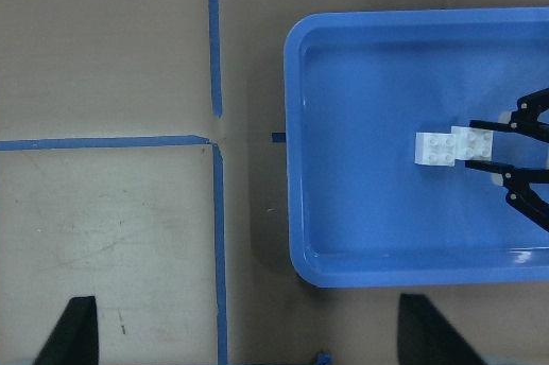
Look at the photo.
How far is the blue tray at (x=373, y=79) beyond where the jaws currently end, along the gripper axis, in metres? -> Approx. 0.354 m.
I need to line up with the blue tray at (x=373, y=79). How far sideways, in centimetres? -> Right 15.0 cm.
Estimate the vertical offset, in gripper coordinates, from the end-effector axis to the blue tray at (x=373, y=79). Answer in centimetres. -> Up 6.4 cm.
